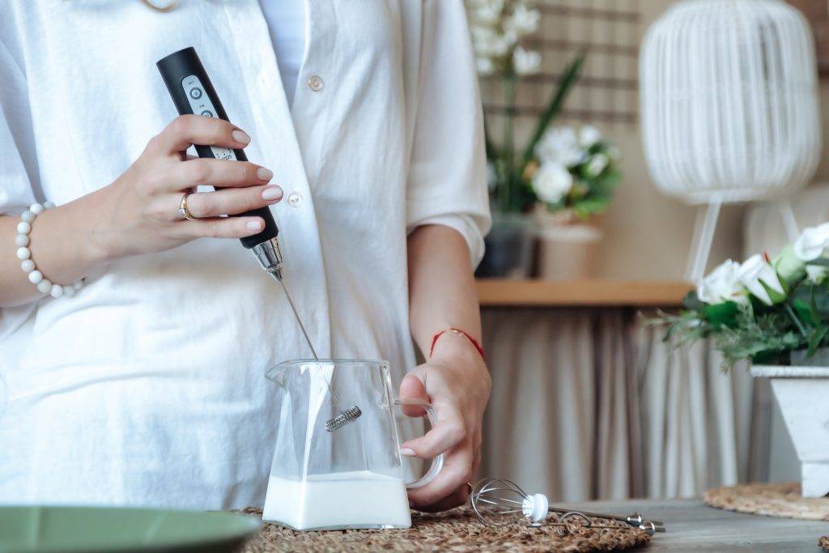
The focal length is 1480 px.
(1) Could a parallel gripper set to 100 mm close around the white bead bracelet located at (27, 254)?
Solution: Yes.
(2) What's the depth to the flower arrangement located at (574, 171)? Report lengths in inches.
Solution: It's roughly 112 in from the lens.
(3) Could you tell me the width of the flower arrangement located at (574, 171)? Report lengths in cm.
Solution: My estimate is 17 cm.
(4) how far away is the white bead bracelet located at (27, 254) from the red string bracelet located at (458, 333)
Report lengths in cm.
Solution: Roughly 36 cm in a straight line.
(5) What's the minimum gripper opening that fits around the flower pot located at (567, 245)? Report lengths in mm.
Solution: I'd put it at 130 mm.
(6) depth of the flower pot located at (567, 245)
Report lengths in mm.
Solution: About 2839 mm.
